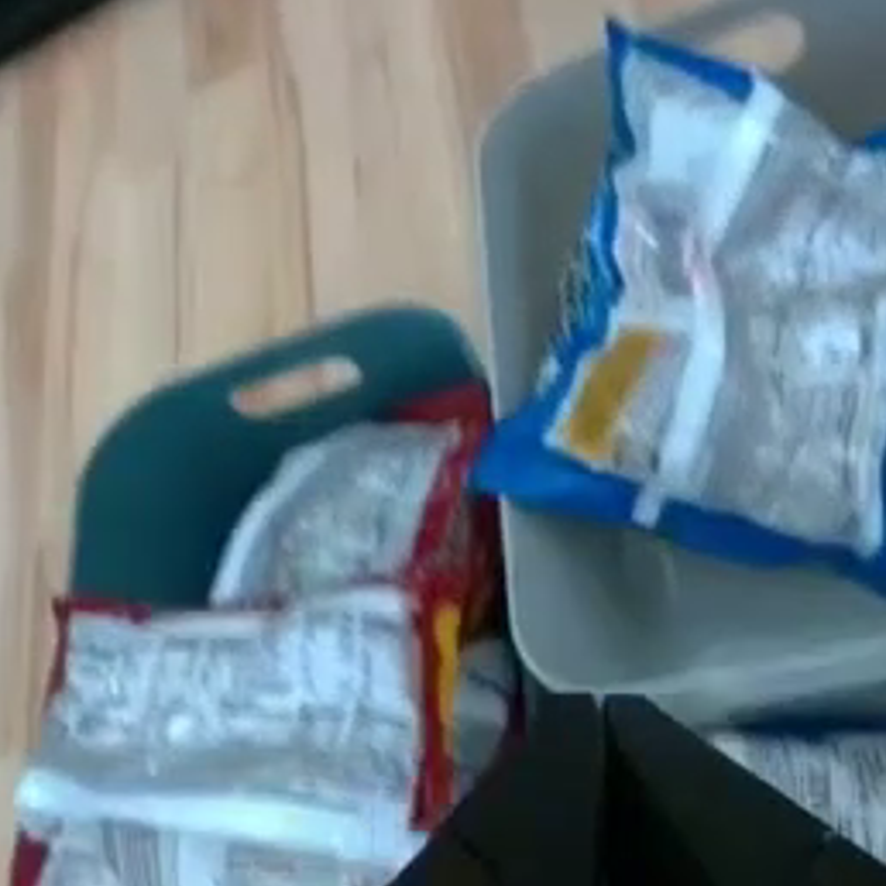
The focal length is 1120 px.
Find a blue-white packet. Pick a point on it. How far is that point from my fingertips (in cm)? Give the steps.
Where the fingertips would meet: at (594, 748), depth ≈ 11.0 cm
Blue-white packet: at (712, 427), depth ≈ 26.9 cm
Forward = object depth − fingertip depth = 26.9 − 11.0 = 15.9 cm
Right of the fingertips ≈ 4.3 cm
Down from the fingertips ≈ -5.0 cm
Distance = √(forward² + right² + down²) = √(15.9² + 4.3² + (-5.0)²) = 17.2 cm
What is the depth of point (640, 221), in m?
0.29
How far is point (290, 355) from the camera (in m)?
0.34
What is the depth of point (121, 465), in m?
0.36
